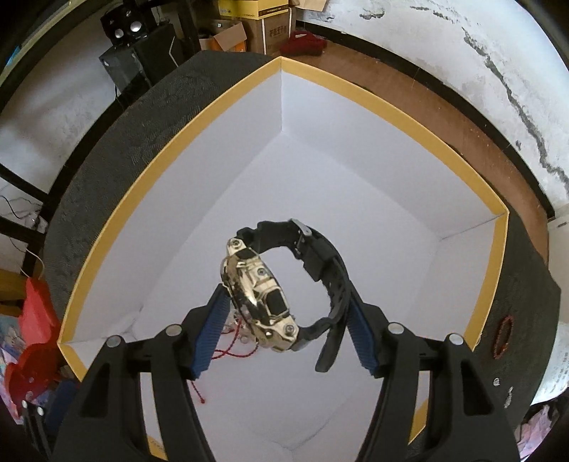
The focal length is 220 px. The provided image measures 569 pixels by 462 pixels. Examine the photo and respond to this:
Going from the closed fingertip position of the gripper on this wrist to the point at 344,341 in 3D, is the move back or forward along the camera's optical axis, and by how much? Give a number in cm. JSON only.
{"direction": "forward", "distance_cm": 5.5}

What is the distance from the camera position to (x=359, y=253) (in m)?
0.20

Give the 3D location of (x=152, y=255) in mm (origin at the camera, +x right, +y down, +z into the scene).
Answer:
(-116, 20, 166)

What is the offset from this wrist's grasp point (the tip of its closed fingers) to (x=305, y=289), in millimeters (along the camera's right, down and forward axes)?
(17, 15, 67)

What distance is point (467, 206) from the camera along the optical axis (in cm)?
14.3

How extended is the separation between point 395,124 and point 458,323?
0.524 ft

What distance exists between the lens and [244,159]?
0.697 ft

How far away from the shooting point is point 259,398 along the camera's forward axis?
6.62 inches

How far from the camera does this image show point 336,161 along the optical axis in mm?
227

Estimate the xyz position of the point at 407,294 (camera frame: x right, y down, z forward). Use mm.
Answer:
(125, 64, 194)

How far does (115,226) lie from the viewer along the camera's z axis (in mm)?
111

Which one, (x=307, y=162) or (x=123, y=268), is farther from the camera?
(x=307, y=162)

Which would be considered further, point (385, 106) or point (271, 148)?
point (271, 148)

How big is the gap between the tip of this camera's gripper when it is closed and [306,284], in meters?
0.07

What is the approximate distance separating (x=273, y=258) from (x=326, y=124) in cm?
13.8

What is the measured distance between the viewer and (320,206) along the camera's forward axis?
0.22 meters

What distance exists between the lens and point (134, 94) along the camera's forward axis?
683 millimetres

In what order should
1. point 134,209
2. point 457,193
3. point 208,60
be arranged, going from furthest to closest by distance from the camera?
point 208,60, point 457,193, point 134,209

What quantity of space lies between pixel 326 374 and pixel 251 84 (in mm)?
264

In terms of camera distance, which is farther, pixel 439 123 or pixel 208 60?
pixel 439 123

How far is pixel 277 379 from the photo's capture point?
0.571 feet

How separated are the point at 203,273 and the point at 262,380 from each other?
0.12 meters

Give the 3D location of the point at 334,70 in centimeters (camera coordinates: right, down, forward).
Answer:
(25.6, -85.5, 89.6)

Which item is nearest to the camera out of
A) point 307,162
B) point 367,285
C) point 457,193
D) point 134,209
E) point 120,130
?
point 134,209

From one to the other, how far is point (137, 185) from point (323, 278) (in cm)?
12.7

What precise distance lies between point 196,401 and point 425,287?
0.27m

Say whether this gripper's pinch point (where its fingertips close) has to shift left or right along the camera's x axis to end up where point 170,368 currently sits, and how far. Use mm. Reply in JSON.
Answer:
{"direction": "left", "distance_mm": 38}
